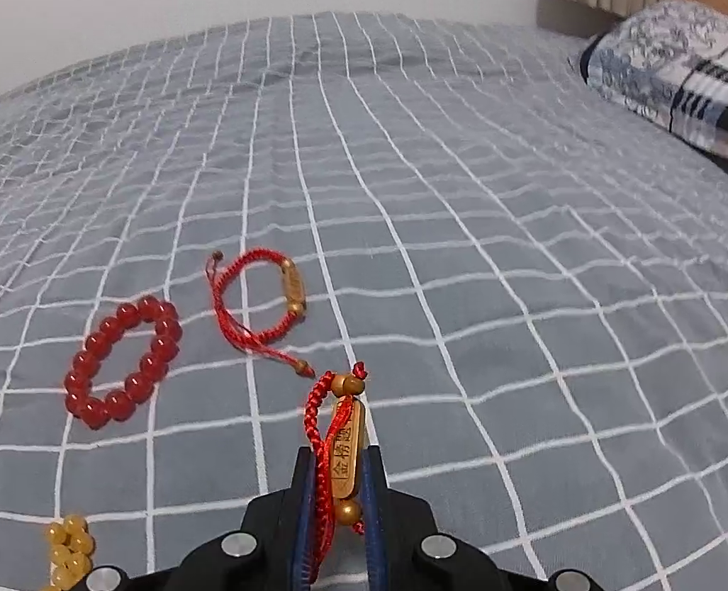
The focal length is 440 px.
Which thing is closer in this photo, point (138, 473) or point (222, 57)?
point (138, 473)

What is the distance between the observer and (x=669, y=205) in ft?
1.104

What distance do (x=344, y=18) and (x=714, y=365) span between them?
980 millimetres

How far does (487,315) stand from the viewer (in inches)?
8.80

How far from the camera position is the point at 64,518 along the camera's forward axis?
5.27 inches

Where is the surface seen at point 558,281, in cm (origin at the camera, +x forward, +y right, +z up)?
(24.4, 11.6, 1.1)

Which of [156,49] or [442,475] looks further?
[156,49]

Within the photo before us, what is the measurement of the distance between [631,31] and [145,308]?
3.048 feet

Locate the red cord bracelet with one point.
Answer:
[259,304]

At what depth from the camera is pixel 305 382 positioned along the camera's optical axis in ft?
0.624

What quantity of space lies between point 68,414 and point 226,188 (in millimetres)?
231

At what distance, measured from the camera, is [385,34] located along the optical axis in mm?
791

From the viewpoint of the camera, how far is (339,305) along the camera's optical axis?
22.8cm

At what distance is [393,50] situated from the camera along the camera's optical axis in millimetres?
738

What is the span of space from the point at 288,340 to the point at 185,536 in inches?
4.10

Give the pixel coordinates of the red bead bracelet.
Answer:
(121, 360)

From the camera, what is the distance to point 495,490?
0.153 meters

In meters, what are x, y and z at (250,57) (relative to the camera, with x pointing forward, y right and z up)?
(0.722, -0.205, 0.458)
